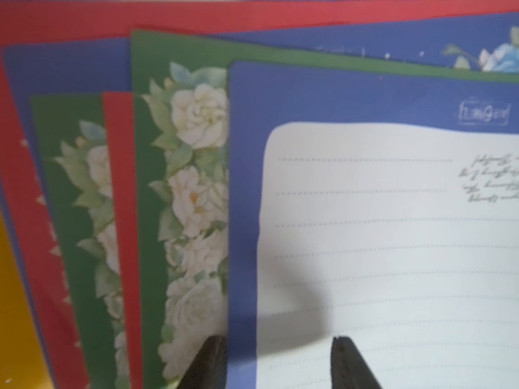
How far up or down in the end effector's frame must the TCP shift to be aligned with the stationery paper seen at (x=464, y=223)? Move 3.0cm up.
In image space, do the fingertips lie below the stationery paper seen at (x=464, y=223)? Yes.
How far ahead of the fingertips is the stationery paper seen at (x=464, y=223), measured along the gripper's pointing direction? Roughly 2.1cm.
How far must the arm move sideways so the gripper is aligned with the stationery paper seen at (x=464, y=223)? Looks like 6.3cm right.
